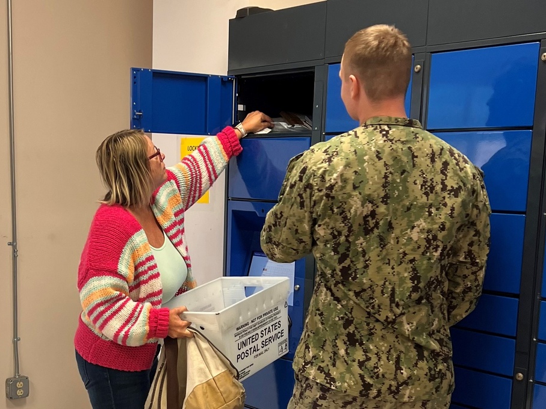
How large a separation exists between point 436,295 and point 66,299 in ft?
7.38

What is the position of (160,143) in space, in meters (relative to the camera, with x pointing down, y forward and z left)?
(-0.33, 2.71, 0.61)

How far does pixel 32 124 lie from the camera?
8.94 feet

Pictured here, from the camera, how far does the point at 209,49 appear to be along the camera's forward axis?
8.61ft

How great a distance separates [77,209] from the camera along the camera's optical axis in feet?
9.66

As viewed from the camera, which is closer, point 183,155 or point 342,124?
point 342,124

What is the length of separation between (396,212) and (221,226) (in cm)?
138

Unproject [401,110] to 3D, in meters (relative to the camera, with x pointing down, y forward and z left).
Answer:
(-0.26, 1.41, -0.36)

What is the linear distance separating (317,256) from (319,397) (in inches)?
16.4

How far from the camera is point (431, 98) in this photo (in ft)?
6.00

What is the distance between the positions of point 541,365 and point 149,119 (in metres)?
1.76

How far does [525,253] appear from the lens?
5.52 feet

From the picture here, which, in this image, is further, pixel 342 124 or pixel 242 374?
pixel 342 124

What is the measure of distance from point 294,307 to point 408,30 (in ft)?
4.02

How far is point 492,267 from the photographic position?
69.0 inches

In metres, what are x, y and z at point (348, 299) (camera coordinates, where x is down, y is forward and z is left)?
(0.27, 1.44, -0.21)

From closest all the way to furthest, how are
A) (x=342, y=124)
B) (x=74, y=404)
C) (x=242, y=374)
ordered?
(x=242, y=374)
(x=342, y=124)
(x=74, y=404)

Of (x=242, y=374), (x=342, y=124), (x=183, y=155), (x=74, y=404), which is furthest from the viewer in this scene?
(x=74, y=404)

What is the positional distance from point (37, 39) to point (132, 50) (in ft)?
1.87

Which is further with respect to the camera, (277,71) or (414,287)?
(277,71)

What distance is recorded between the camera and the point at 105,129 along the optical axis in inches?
119

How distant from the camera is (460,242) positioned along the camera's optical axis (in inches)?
57.8

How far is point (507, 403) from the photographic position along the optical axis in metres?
1.75
